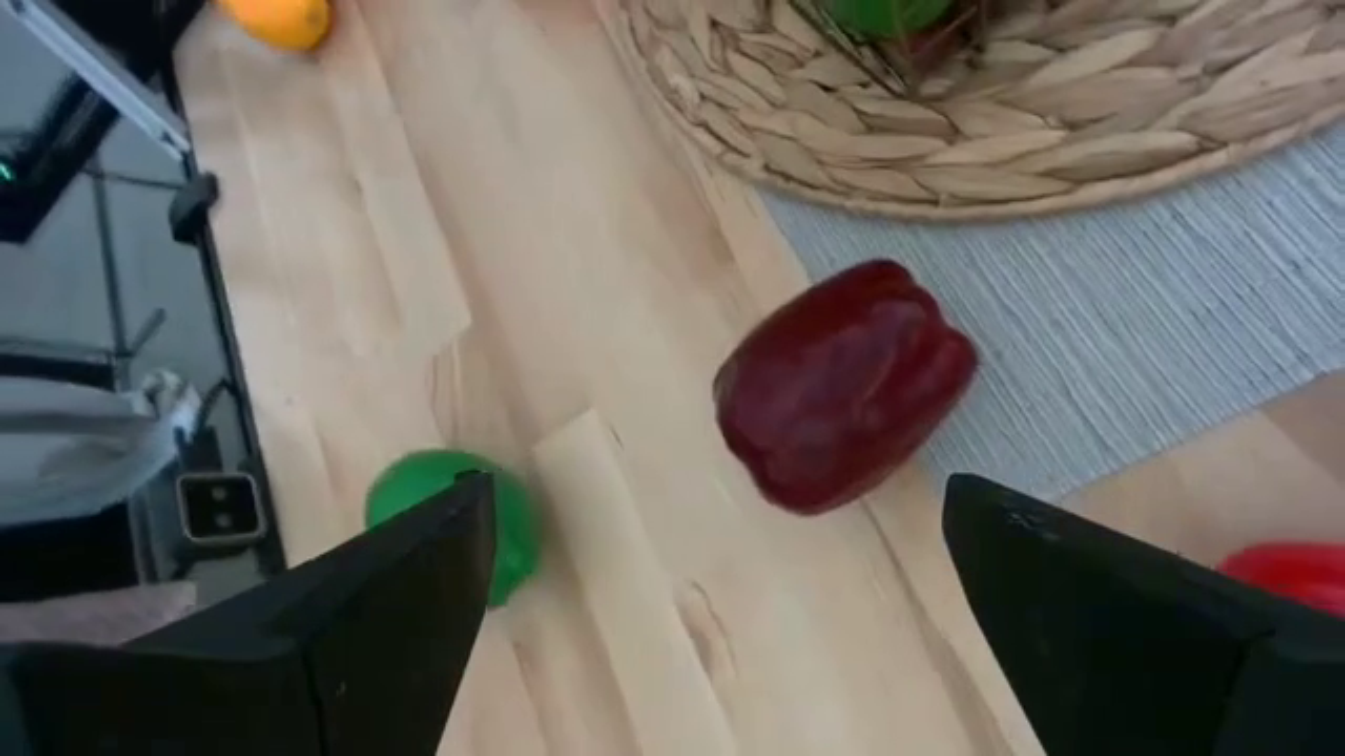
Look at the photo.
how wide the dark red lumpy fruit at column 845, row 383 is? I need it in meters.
0.077 meters
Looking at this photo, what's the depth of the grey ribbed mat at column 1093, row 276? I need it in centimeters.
22.7 centimeters
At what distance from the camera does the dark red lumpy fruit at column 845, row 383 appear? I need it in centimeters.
20.5 centimeters
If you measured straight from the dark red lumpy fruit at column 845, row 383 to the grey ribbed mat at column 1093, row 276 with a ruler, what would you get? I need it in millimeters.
99 millimeters
